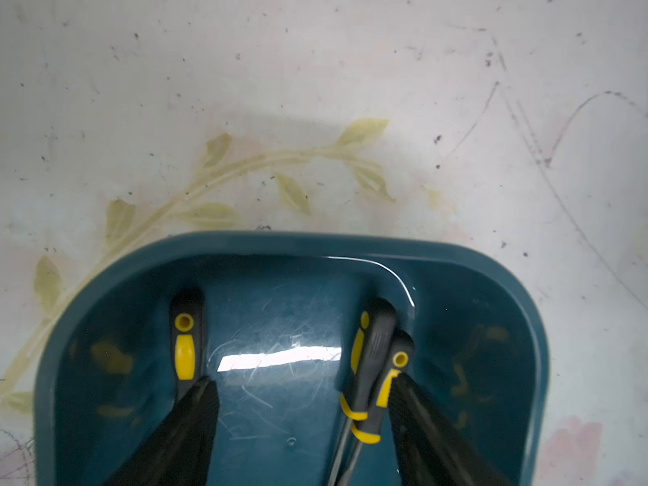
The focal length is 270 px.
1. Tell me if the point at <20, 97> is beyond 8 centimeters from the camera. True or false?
True.
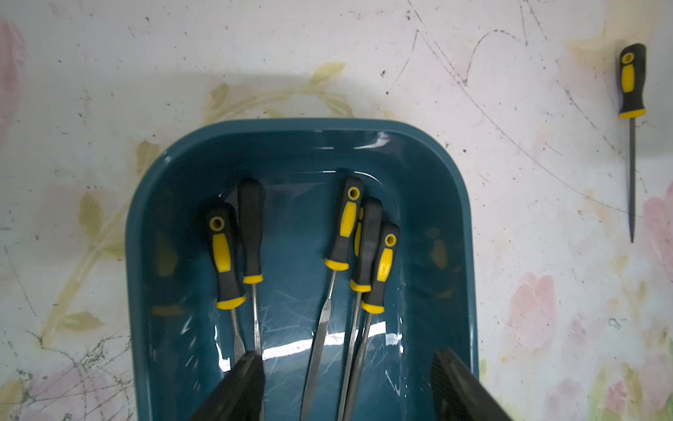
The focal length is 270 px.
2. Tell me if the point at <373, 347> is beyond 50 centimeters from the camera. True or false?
False.
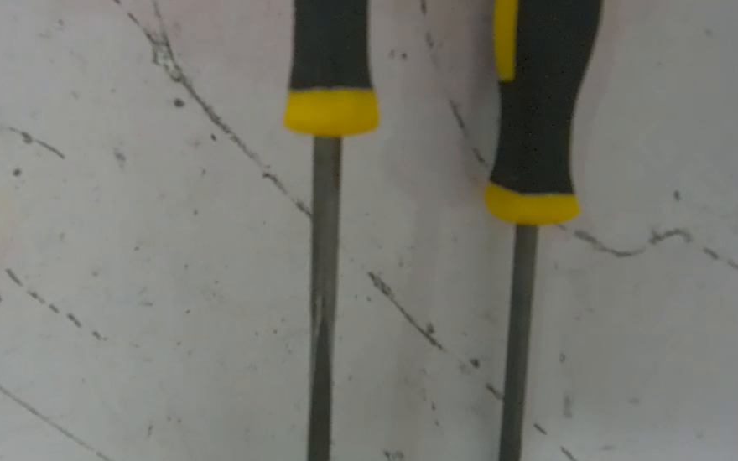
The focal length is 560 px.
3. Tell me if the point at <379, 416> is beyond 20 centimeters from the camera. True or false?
False.
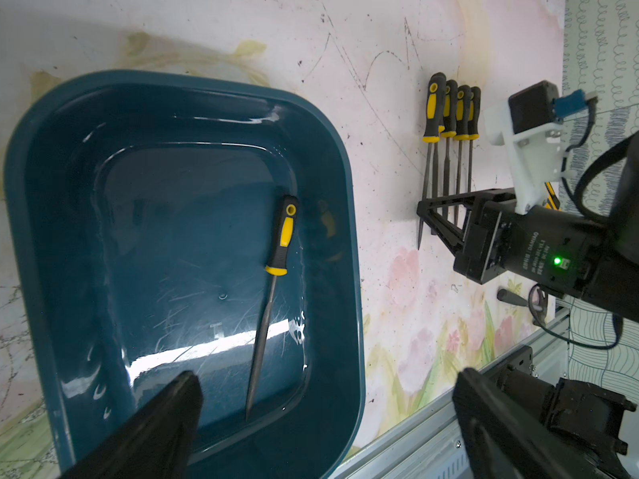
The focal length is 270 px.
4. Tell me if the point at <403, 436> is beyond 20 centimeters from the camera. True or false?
True.
